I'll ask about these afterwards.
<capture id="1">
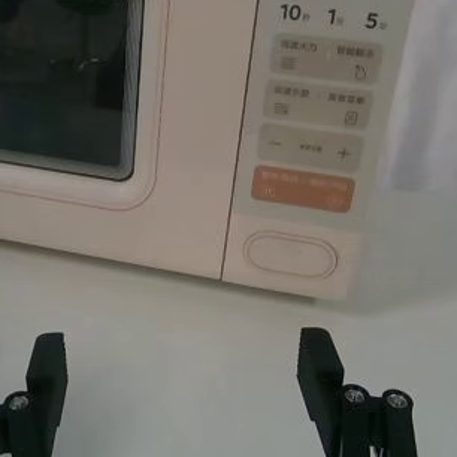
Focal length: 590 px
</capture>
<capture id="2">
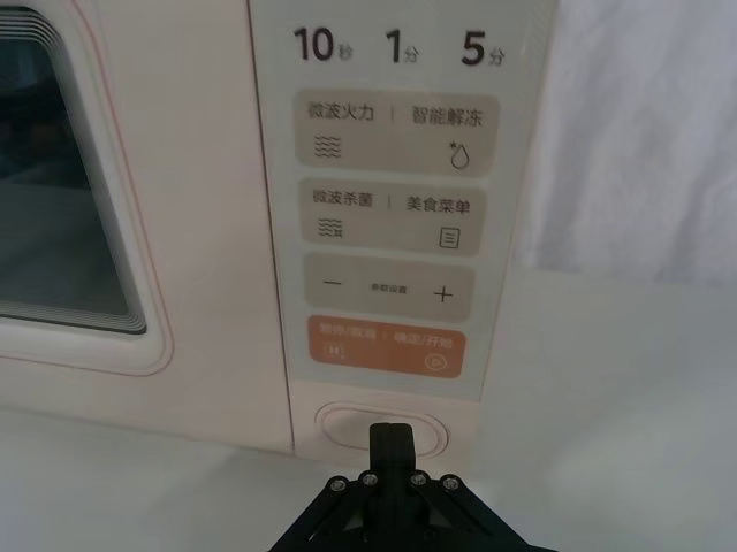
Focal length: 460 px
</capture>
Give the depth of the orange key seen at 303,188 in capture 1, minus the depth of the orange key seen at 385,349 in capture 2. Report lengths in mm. 176 mm
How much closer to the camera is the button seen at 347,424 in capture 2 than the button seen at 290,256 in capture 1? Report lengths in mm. 169 mm
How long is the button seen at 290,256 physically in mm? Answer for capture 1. approximately 58 mm
